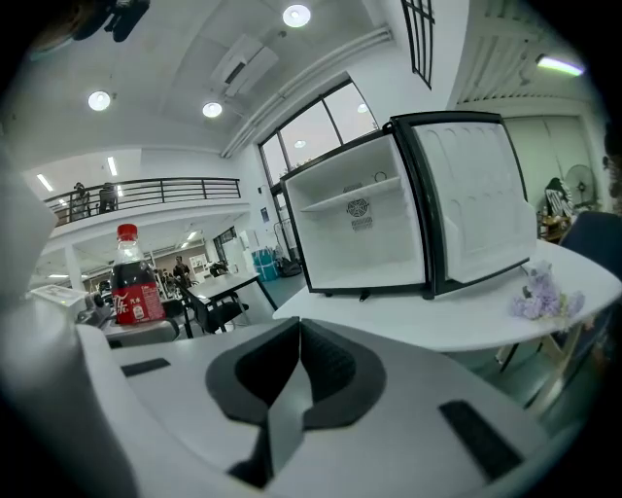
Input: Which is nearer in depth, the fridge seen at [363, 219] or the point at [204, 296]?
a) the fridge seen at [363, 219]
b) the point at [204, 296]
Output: a)
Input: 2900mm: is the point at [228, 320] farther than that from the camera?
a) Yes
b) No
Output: b)
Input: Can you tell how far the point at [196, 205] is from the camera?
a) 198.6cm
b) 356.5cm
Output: b)
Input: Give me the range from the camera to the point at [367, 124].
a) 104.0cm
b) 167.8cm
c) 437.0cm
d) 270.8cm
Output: d)
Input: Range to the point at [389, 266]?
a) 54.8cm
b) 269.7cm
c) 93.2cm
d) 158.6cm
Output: a)
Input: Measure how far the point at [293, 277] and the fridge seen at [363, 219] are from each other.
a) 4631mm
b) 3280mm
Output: b)
